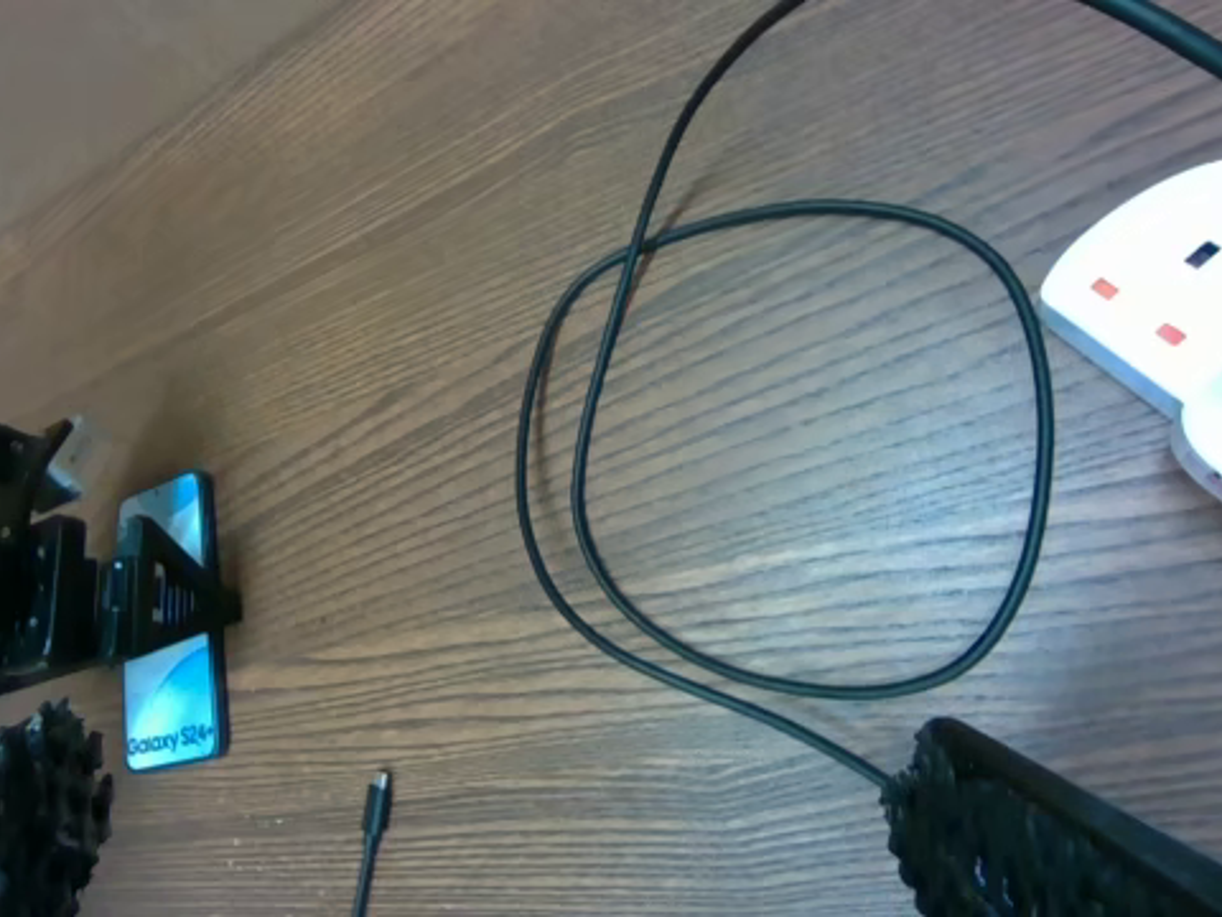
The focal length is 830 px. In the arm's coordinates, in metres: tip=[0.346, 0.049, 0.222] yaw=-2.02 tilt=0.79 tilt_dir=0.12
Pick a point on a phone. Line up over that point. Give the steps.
Phone: at (176, 724)
Where the gripper would land: (825, 673)
Error right in the image ≈ -0.329 m
Error up in the image ≈ -0.036 m
Image right, in the arm's axes = (cos(yaw), sin(yaw)) = (cos(-2.02), sin(-2.02)) = (-0.434, -0.901)
Image up, in the arm's axes = (-sin(yaw), cos(yaw)) = (0.901, -0.434)
Move = error right × image right + error up × image up = -0.329 × (-0.434, -0.901) + (-0.036) × (0.901, -0.434) = (0.110, 0.312) m
New position = tip + move = (0.346, 0.049) + (0.110, 0.312) = (0.456, 0.361) m
Distance to move = √(0.110² + 0.312²) = 0.331 m
Lined up to begin with (within 0.02 m)? 0.331 ≥ 0.02, so no
